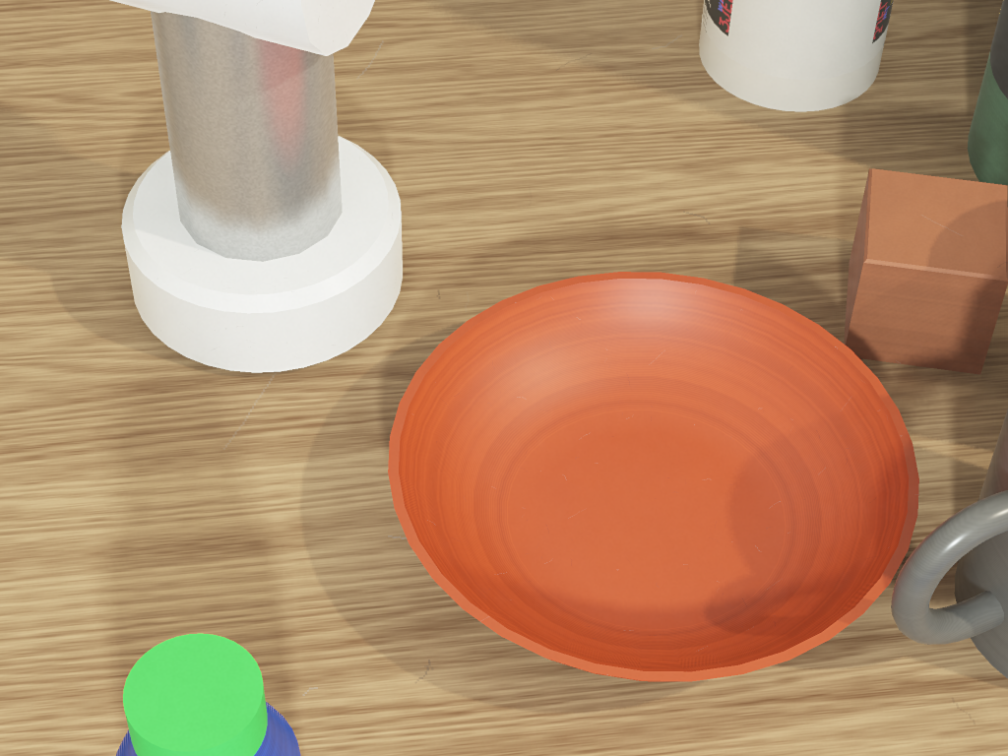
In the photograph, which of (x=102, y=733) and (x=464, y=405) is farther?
(x=464, y=405)

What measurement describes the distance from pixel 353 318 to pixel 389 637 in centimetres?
11.2

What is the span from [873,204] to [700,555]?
5.14 inches

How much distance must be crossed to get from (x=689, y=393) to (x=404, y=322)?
0.322 ft

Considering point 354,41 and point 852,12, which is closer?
point 852,12

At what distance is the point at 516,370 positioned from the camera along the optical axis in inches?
23.56

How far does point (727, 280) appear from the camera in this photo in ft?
2.13

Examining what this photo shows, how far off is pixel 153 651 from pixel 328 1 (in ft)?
0.63

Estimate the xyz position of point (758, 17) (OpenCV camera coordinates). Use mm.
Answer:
(90, -128, 684)

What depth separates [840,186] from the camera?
68.2 centimetres

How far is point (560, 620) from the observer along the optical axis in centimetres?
54.5

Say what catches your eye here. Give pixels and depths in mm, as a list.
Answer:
- block [927, 271]: 592 mm

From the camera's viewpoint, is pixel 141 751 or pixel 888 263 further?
pixel 888 263

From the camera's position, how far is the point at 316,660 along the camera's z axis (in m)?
0.54

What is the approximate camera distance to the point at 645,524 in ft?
1.88

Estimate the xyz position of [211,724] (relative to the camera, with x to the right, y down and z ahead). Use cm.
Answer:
(-6.2, 7.4, 40.9)

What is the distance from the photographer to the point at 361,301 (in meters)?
0.61

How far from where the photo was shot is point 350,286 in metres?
0.60
